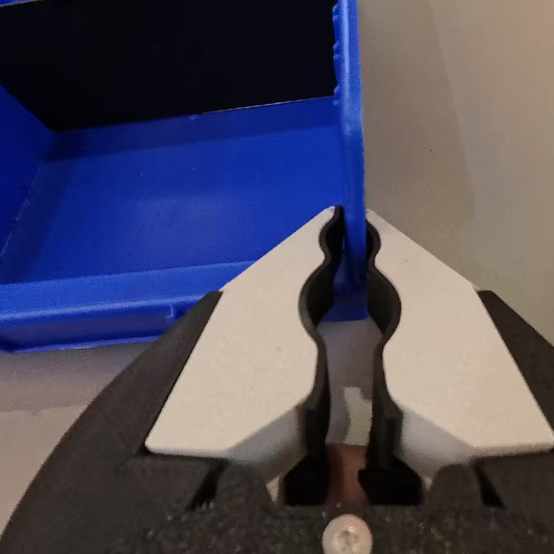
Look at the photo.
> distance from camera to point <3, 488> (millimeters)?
189 millimeters
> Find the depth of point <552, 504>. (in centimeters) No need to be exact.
5 centimeters
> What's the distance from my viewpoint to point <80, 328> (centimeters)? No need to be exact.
16 centimeters
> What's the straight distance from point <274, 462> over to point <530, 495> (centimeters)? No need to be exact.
4 centimeters
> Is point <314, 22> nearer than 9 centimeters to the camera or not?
No
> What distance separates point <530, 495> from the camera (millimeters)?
53 millimeters
